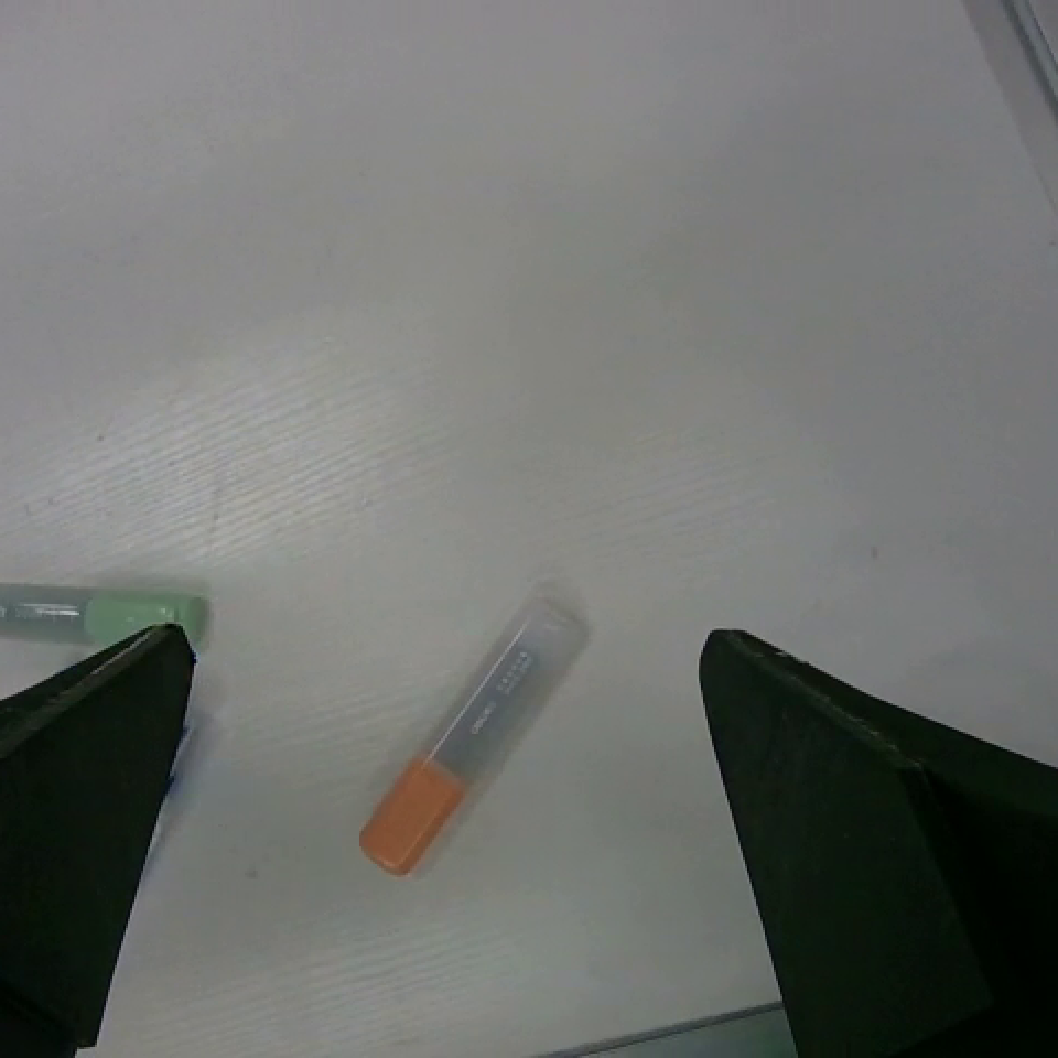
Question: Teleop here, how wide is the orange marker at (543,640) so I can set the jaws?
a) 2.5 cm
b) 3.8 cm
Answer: a)

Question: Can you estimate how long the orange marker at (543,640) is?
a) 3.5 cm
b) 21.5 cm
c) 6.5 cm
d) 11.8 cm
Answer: d)

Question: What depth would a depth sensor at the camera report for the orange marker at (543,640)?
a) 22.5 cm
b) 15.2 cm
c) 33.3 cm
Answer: c)

